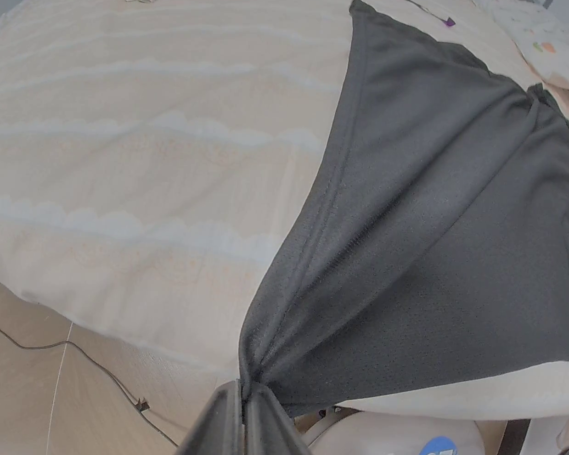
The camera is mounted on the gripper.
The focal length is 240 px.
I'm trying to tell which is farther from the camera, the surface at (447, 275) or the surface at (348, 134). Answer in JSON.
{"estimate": "surface at (348, 134)"}
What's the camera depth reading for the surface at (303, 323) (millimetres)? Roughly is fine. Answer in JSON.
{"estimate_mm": 104}
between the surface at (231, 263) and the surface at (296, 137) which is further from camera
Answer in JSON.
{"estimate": "surface at (296, 137)"}
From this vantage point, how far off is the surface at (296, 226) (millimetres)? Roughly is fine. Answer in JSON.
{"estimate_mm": 123}
